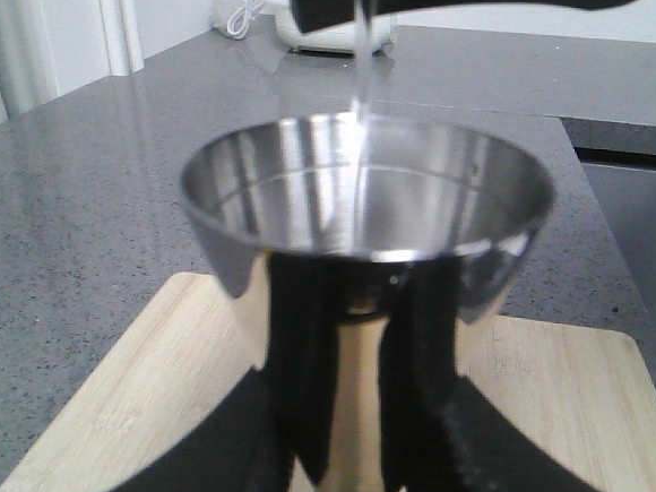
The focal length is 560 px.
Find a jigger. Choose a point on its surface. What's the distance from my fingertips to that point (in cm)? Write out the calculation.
Where the fingertips would meet: pixel (352, 366), depth ≈ 11.6 cm
Jigger: pixel (352, 321), depth ≈ 5.6 cm
Forward = object depth − fingertip depth = 5.6 − 11.6 = -6.0 cm
Right of the fingertips ≈ 0.0 cm
Down from the fingertips ≈ -2.2 cm
Distance = √(forward² + right² + down²) = √((-6.0)² + 0.0² + (-2.2)²) = 6.4 cm
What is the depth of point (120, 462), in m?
0.232
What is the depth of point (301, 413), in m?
0.069
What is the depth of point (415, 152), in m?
0.099
